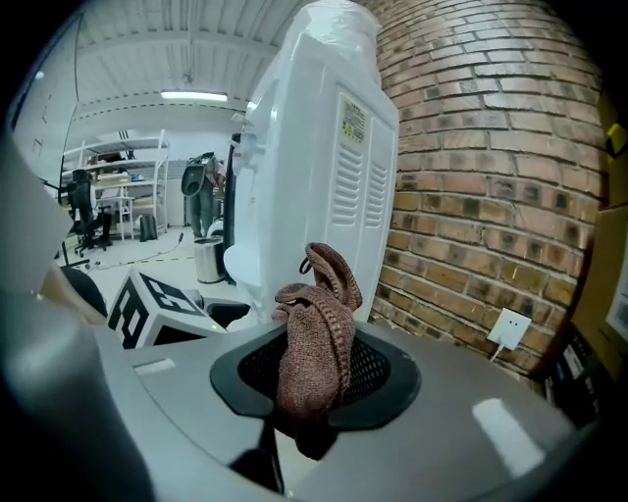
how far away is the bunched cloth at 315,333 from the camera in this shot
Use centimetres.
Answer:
Approximately 7.2 cm.
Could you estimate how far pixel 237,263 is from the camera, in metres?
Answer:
Approximately 0.263 m.
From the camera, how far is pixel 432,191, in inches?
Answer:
Approximately 13.1 in.
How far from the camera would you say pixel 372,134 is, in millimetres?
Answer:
Approximately 218 mm.
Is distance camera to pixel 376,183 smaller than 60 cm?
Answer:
Yes.
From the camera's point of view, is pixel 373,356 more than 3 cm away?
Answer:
Yes.
